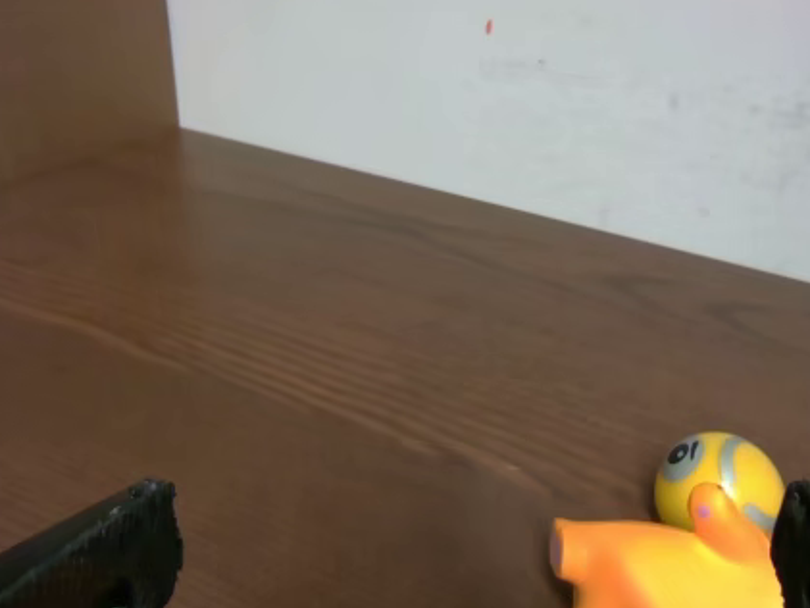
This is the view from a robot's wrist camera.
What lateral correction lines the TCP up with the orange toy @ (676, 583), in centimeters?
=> Around 7.2cm right.
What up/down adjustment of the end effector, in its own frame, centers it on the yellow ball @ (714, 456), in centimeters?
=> It's 11.7cm down in the gripper's frame.
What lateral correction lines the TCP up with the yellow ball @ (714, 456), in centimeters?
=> Around 11.2cm right.
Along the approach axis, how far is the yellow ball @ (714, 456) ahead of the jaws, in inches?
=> 5.9in ahead.
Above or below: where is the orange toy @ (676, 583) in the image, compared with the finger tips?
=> In the image, the orange toy @ (676, 583) is below the finger tips.
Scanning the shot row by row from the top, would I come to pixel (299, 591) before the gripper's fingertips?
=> No.
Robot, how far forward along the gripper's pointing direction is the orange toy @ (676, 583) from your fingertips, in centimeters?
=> Looks like 7.7cm.
